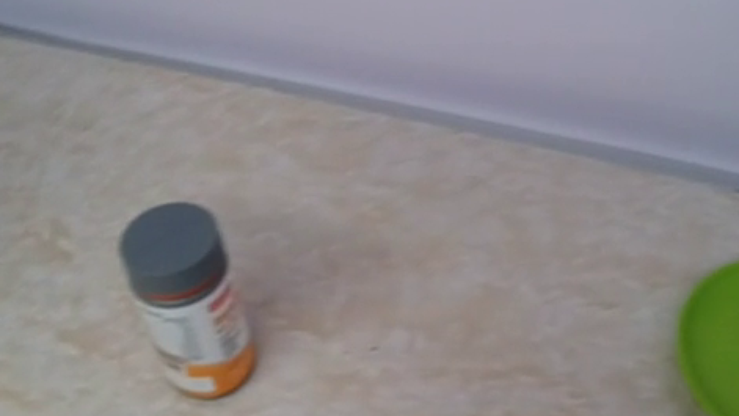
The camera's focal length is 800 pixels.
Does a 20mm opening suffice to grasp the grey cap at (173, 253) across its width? no
